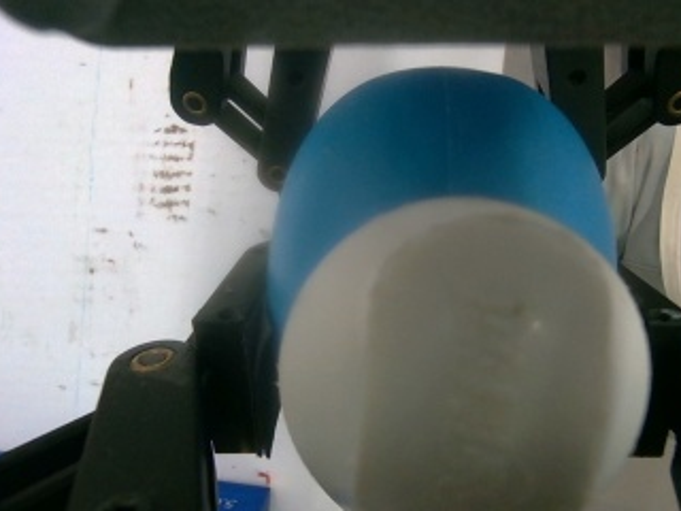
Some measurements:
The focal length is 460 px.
Looking through the camera, the spot at (92, 241) is about 36.7 cm away.
Of the spot at (584, 77) and the spot at (7, 137), nearest the camera position is the spot at (584, 77).
In camera coordinates, the spot at (211, 335) has a depth of 7.6 cm.
The spot at (122, 416) has a depth from the camera of 6.2 cm.
The real-world distance between the spot at (32, 469) and the spot at (584, 77) is approximately 11.1 cm.
The spot at (347, 69) has a depth from the camera of 34.5 cm.
The actual distance between the spot at (92, 241) and the spot at (7, 137) is close to 10.2 cm.
The spot at (32, 469) sits 6.6 cm from the camera.
